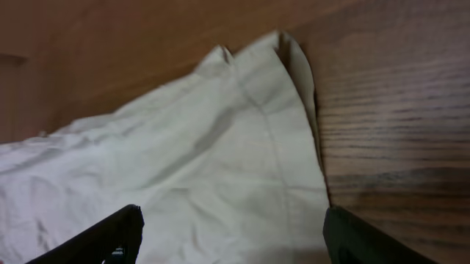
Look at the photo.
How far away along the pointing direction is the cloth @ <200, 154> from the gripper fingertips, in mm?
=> 109 millimetres
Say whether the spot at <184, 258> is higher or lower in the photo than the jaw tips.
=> lower
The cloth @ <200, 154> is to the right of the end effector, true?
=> nope
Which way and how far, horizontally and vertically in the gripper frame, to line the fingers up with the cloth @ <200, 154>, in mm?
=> left by 29 millimetres and down by 34 millimetres
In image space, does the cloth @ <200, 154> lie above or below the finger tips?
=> above
